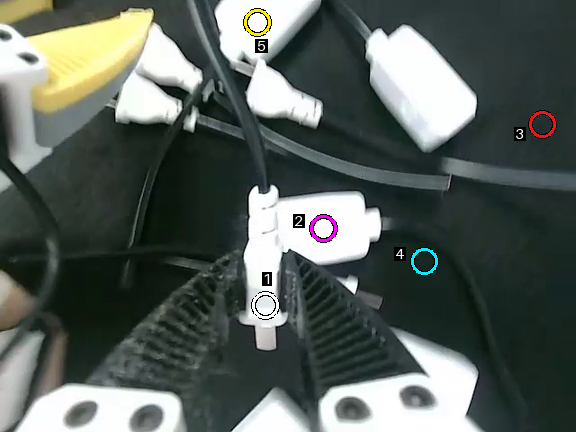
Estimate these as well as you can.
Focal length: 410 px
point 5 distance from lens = 19 cm
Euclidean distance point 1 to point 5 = 14 cm
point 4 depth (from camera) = 21 cm
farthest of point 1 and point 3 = point 3
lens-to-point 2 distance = 20 cm
